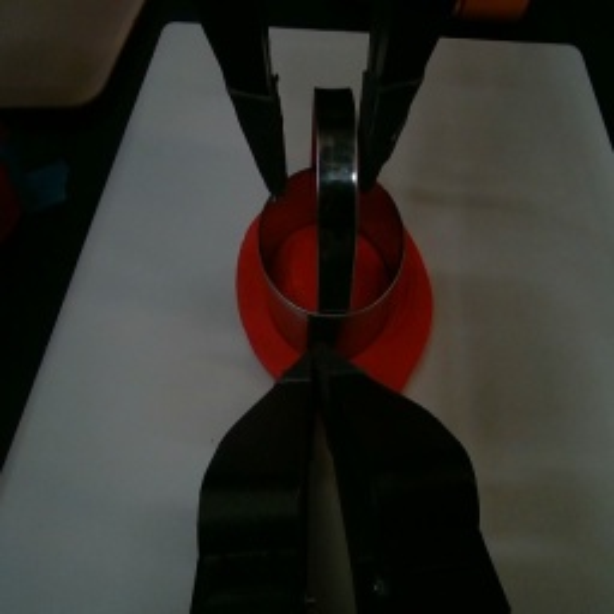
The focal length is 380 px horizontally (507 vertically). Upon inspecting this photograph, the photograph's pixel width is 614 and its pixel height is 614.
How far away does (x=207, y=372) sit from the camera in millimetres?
151

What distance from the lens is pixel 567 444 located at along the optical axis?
0.458 feet

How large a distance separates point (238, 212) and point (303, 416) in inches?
4.17

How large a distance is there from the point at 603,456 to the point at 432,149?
0.416 ft

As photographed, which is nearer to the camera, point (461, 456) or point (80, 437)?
point (461, 456)

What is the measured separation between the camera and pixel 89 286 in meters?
0.164

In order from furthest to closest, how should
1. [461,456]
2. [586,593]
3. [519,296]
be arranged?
[519,296] > [586,593] > [461,456]

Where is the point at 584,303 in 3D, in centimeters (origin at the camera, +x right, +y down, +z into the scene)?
(12.1, -0.1, 16.1)

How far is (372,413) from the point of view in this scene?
0.305 feet

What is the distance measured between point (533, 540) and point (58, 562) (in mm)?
163

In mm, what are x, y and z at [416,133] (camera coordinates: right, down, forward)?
(58, -70, 200)

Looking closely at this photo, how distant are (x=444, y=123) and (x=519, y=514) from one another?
148mm

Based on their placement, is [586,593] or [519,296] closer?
[586,593]

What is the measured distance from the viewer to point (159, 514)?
131 mm

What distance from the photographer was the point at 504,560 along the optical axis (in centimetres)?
12.6

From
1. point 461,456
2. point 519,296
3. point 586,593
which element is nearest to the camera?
point 461,456

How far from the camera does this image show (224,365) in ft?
0.500

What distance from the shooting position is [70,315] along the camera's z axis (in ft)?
0.521

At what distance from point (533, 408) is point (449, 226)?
2.77 inches

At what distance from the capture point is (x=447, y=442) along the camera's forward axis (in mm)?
78

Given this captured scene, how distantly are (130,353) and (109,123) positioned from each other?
0.367 ft

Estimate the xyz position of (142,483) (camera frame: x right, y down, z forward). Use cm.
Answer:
(-6.0, 4.8, 13.5)
